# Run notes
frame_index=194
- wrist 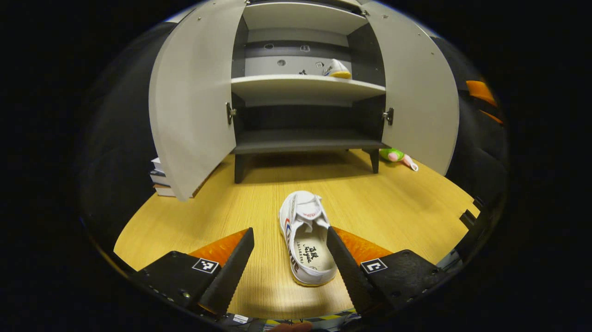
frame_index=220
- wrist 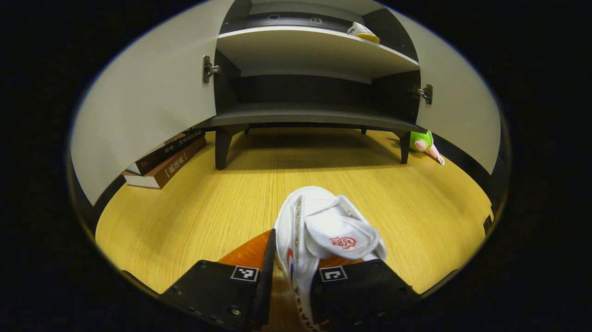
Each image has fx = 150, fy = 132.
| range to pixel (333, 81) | 38.8 centimetres |
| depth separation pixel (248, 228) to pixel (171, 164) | 7.2 centimetres |
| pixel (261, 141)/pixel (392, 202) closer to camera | Pixel (392, 202) |
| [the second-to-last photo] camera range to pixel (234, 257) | 8.8 centimetres |
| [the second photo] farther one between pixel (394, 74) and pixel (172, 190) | Pixel (394, 74) |
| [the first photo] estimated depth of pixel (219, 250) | 9.4 centimetres |
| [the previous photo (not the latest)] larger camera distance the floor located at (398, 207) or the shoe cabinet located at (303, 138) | The shoe cabinet |
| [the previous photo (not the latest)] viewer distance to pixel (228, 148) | 31.0 centimetres |
